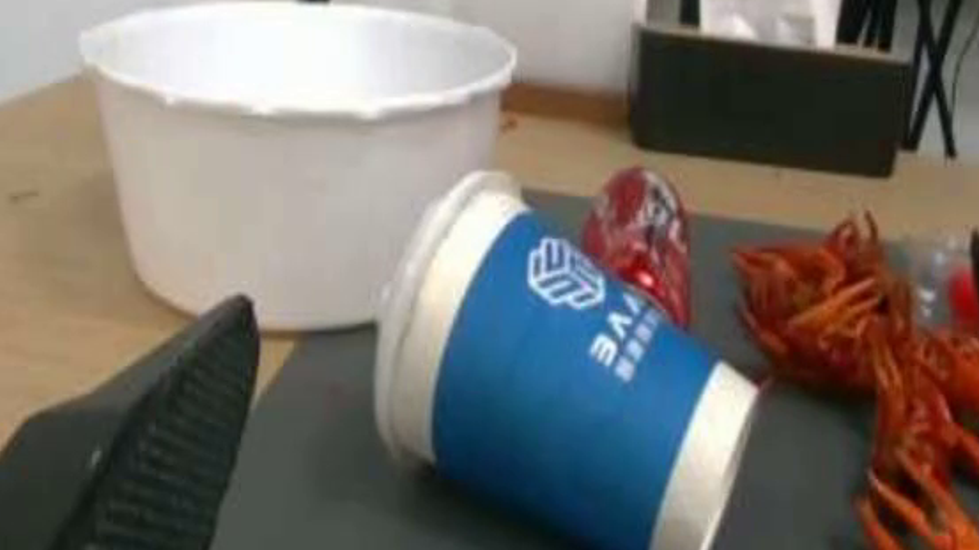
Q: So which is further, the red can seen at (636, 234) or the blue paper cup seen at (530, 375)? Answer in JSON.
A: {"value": "red can"}
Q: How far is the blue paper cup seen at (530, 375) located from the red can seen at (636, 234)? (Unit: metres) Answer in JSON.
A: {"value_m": 0.108}
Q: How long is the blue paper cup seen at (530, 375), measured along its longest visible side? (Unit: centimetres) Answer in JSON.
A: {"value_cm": 12.0}
